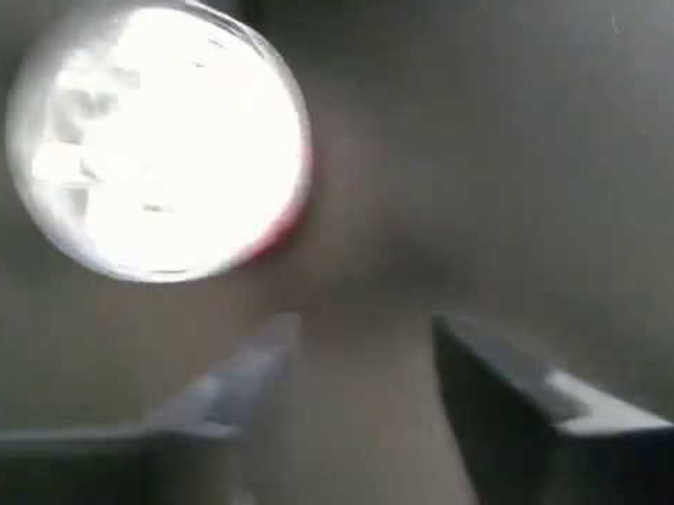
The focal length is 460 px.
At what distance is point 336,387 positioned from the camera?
17.8 centimetres

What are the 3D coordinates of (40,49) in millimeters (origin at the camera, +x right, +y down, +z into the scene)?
(-117, -80, 175)

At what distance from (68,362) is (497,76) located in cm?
20.2

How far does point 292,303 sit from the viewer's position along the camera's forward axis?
177mm

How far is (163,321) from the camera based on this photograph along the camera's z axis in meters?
0.180

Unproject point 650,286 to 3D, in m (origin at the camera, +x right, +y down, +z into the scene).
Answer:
(0.116, 0.013, 0.170)

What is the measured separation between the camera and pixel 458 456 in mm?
178

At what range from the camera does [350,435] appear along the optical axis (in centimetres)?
17.9

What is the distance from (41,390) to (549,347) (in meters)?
0.205

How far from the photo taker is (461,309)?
0.570 ft

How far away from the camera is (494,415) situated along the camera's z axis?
76 mm

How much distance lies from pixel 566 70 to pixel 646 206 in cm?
5.8

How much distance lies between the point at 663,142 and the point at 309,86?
0.428 ft

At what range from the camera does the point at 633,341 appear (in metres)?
0.171

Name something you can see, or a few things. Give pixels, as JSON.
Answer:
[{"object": "can", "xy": [157, 140]}]
